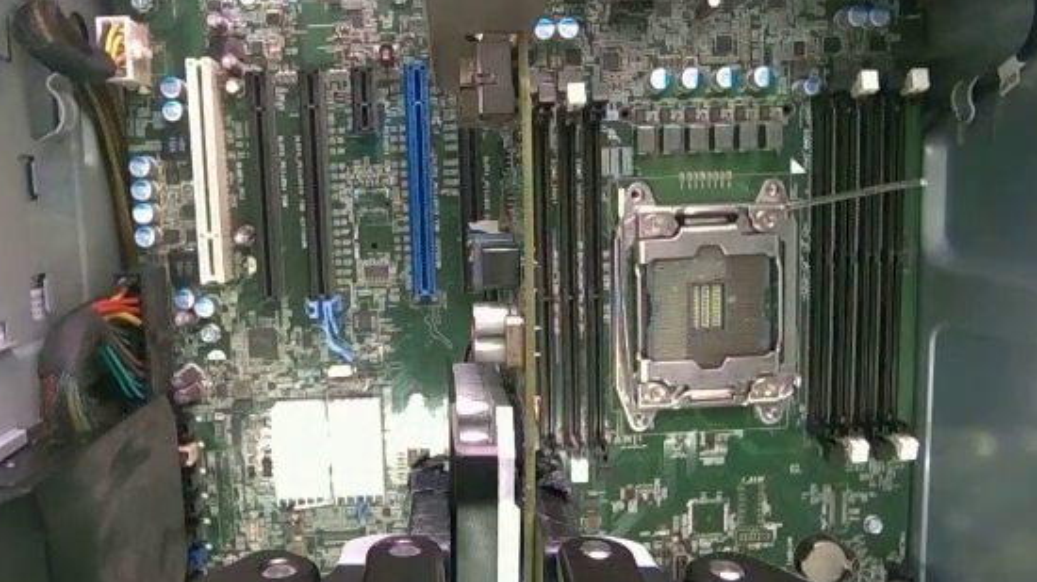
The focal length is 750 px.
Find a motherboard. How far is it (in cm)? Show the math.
Pixel: (709, 78)
Edges: (138, 239), (915, 251)
Size in the image = √((915 − 138)² + (251 − 239)²) = 777 px
Physical size ≈ 31.6 cm
Distance = focal length × physical size ÷ size in the image = 750 × 31.6 ÷ 777 = 30.5 cm
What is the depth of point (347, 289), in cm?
30.2
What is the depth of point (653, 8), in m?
0.292
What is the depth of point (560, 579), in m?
0.102
